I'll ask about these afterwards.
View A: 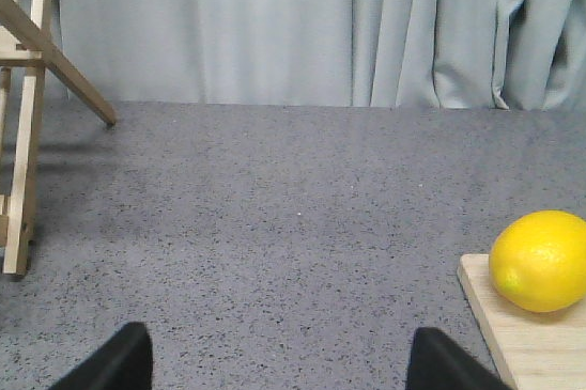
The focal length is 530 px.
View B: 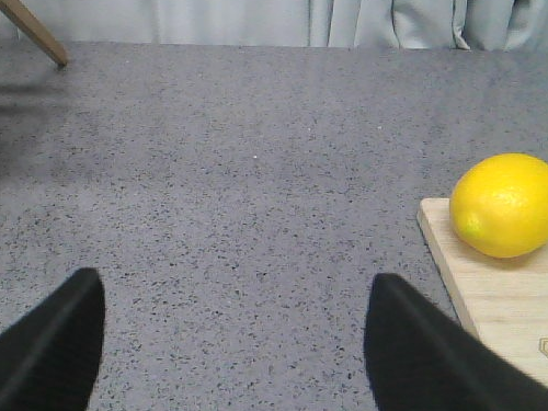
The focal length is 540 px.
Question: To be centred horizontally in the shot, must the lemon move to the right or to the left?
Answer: left

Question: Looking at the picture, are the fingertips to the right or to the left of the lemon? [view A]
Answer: left

